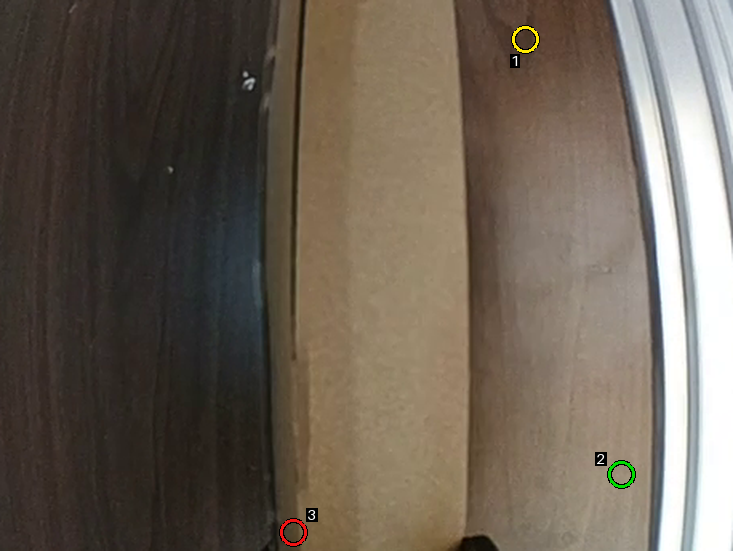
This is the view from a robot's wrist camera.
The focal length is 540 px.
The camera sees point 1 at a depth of 22 cm.
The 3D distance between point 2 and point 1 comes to 19 cm.
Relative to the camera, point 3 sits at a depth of 7 cm.
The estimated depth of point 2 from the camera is 19 cm.
